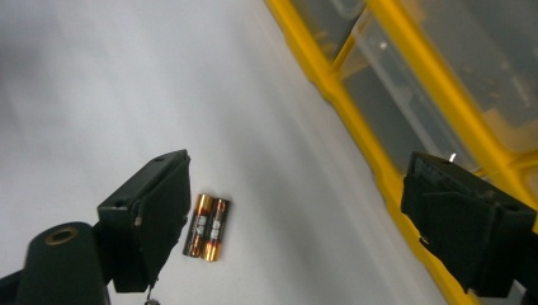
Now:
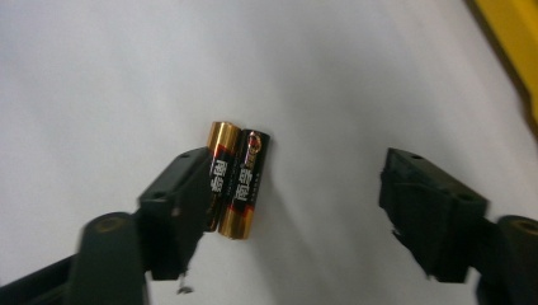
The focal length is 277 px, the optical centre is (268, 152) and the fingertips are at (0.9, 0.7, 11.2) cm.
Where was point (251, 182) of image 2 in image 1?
[219, 228]
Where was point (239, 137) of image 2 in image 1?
[212, 203]
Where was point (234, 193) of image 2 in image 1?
[209, 234]
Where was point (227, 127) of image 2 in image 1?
[206, 197]
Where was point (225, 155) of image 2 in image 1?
[204, 213]
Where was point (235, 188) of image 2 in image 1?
[210, 232]
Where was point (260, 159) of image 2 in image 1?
[225, 215]
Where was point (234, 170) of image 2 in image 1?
[209, 221]
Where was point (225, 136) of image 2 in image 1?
[205, 202]
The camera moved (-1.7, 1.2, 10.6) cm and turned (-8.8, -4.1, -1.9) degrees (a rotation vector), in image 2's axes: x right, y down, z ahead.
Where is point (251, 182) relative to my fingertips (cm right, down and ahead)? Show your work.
Same point in image 1: (219, 228)
Lens distortion: small, but the shift is too small to rely on once the turn is undone
Depth by eye ≈ 12.4 cm
Right of the camera = (x − centre x) × depth ÷ focal length = (251 − 268) × 12.4 ÷ 277 = -0.8 cm
Down from the camera = (y − centre y) × depth ÷ focal length = (182 − 152) × 12.4 ÷ 277 = 1.3 cm
Offset = (right, down, depth) − fingertips = (-0.8, 1.3, 12.4) − (0.9, 0.7, 11.2) = (-1.7, 0.6, 1.2) cm
Would closing now pinch that exact spot? maybe
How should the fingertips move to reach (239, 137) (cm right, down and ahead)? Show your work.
Same point in image 1: (212, 203)
Lens distortion: small
Corrected for the turn = (212, 203) rotated by (8.8, 4.1, 1.9) degrees = (232, 158)
Disparity in y = 158 − 137 = 21 px
Pixels from centre = 158 − 152 = 6 px
Depth = (focal length × move down − pixels from centre × move ahead) ÷ disparity = (277 × 1.2 − 6 × 10.6) ÷ 21 = (332.4 − 63.6) ÷ 21 = 268.8 ÷ 21 = 12.8 cm
Right of the camera = (x − centre x) × depth ÷ focal length = (239 − 268) × 12.8 ÷ 277 = -1.3 cm
Down from the camera = (y − centre y) × depth ÷ focal length = (137 − 152) × 12.8 ÷ 277 = -0.7 cm
Offset = (right, down, depth) − fingertips = (-1.3, -0.7, 12.8) − (0.9, 0.7, 11.2) = (-2.2, -1.4, 1.6) cm
Would closing now pinch that exact spot? no
